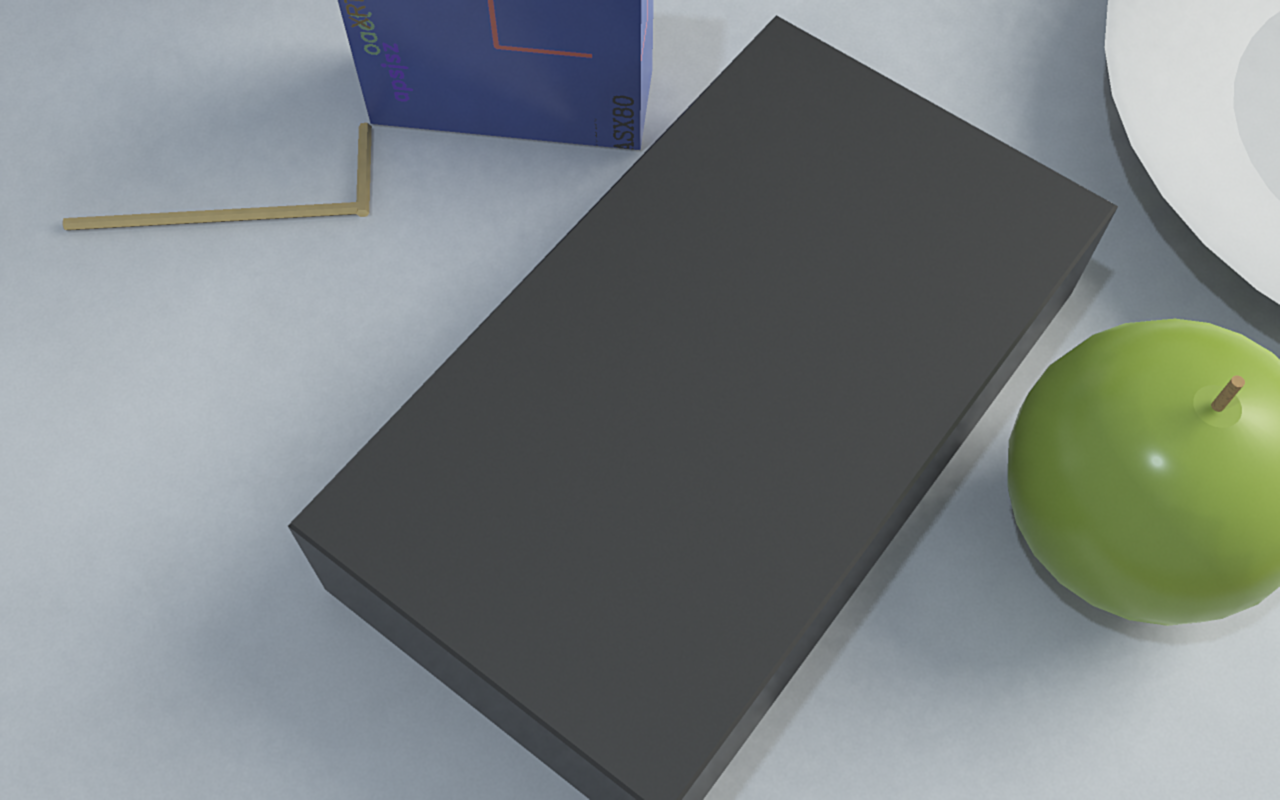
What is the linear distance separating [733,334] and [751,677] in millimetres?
76

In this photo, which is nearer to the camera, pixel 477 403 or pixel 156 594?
pixel 477 403

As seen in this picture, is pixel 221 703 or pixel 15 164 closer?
pixel 221 703

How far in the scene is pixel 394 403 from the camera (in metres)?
0.331

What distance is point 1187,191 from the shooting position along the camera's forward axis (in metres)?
0.337

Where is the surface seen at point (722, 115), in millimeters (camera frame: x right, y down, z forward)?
(20, -68, 322)

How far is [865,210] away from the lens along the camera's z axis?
31.0cm

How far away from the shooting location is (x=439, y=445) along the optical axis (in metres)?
0.282

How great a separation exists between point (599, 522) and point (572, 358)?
0.038 m

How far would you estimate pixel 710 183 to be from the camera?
31.3cm

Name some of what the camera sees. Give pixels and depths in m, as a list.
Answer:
- box (703,416): 0.285 m

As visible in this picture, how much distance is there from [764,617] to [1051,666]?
0.255ft

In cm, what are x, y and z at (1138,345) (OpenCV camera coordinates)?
(10.1, -1.1, 27.6)

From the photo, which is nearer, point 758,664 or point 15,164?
point 758,664

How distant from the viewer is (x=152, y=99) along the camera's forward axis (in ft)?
1.228

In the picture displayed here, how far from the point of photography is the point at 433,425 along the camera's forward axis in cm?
28.4

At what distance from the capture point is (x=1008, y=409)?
331 millimetres

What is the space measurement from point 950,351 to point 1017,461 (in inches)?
1.08
